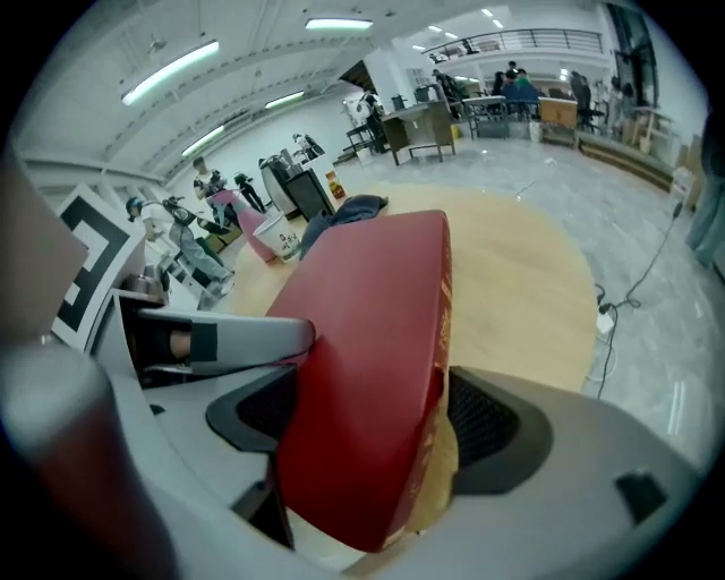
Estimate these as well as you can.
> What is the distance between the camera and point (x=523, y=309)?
Its depth is about 11.4 cm.
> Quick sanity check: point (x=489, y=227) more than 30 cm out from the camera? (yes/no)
No
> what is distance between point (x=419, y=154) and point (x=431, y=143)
Straight line: 59.8 cm.
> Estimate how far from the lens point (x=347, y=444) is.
Point (x=347, y=444) sits about 6.3 cm away.
